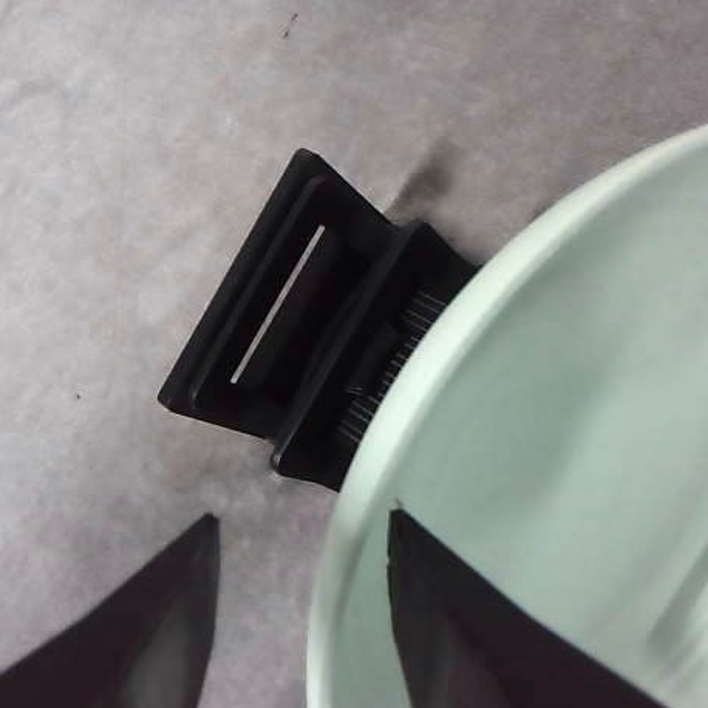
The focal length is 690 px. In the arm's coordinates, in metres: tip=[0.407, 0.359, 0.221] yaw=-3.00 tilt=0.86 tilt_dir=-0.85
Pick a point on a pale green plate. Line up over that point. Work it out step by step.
Pale green plate: at (577, 428)
Spot straight below the gripper: (548, 573)
Error right in the picture ~ 0.037 m
Error up in the picture ~ 0.027 m
Picture right, in the arm's axes = (cos(yaw), sin(yaw)) = (cos(-3.00), sin(-3.00)) = (-0.990, -0.141)
Picture up, in the arm's axes = (-sin(yaw), cos(yaw)) = (0.141, -0.990)
Move = error right * picture right + error up * picture up = 0.037 * (-0.990, -0.141) + 0.027 * (0.141, -0.990) = (-0.033, -0.032) m
Target = tip + move = (0.407, 0.359) + (-0.033, -0.032) = (0.374, 0.327) m
Length of the move = sqrt((-0.033)**2 + (-0.032)**2) = 0.046 m
Lined up already (within 0.02 m)? 0.046 >= 0.02, so no
